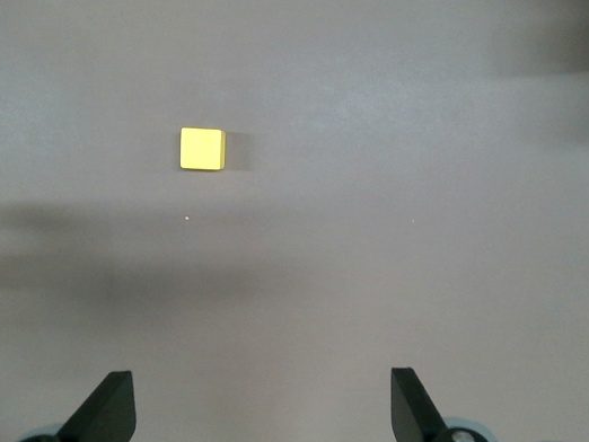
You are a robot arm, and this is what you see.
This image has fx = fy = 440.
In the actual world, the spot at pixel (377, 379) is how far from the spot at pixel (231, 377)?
8.3 inches
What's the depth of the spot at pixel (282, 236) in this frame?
23.7 inches
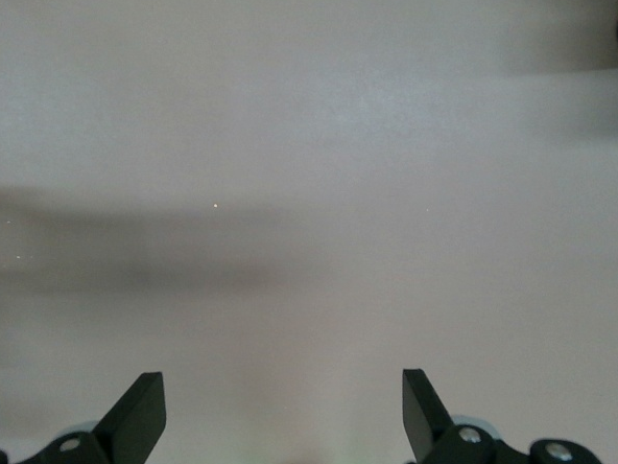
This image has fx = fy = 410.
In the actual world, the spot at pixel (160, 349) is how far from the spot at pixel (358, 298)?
12.7 inches
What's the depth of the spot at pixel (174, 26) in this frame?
21.3 inches
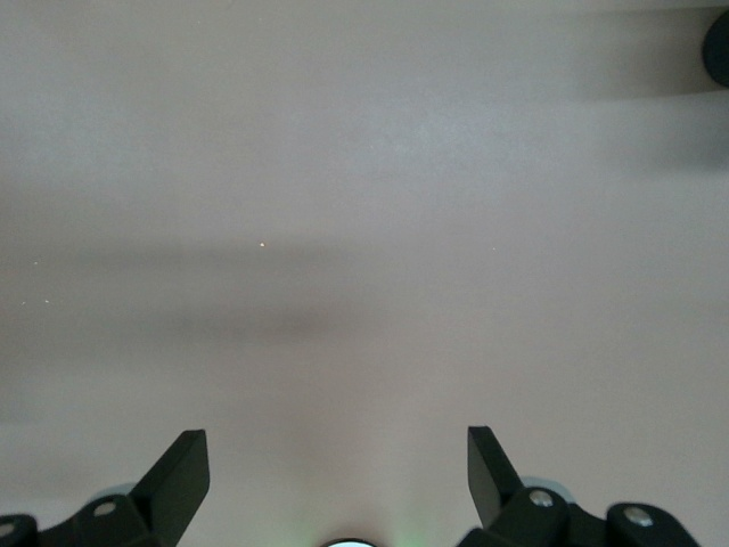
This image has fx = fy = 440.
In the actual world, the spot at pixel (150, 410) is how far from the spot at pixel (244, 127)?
16.8 inches
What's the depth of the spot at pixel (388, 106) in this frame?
21.7 inches
